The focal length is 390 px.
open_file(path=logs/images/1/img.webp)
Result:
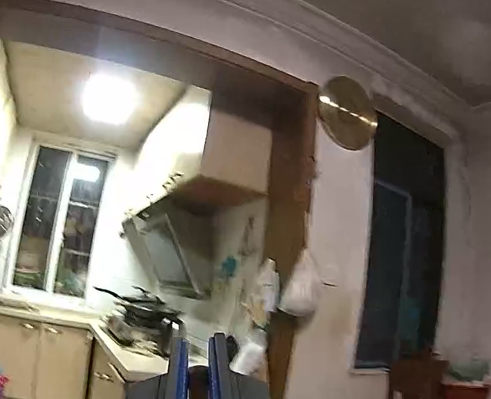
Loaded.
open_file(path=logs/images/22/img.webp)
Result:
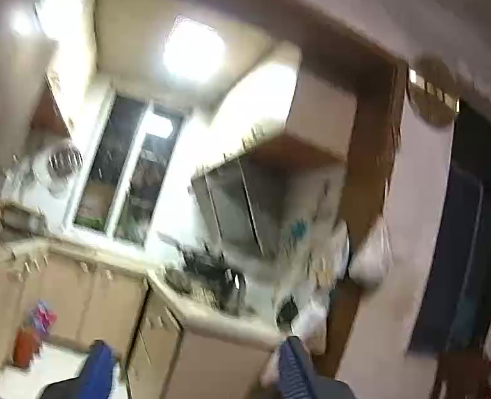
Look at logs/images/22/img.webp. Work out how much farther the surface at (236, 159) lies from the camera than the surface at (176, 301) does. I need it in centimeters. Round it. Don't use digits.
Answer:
forty-nine centimetres
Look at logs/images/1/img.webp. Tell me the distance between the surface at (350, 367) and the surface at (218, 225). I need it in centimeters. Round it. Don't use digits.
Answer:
one hundred sixteen centimetres
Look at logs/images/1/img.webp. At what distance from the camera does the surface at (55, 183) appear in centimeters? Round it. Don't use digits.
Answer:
three hundred twenty-three centimetres
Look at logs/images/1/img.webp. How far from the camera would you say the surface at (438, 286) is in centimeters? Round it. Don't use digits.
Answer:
two hundred eighteen centimetres
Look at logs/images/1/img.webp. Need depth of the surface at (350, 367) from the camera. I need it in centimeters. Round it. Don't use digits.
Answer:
one hundred sixty-one centimetres
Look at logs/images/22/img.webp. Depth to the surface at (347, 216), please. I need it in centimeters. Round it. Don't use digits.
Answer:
one hundred sixty-seven centimetres
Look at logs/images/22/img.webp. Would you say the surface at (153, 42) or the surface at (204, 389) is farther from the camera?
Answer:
the surface at (153, 42)
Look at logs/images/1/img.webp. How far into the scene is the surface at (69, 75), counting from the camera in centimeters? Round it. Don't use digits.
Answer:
two hundred twenty-five centimetres
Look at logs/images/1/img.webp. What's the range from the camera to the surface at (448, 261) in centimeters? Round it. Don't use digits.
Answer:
two hundred twenty-one centimetres
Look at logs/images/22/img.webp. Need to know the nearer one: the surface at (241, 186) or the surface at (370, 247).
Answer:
the surface at (370, 247)
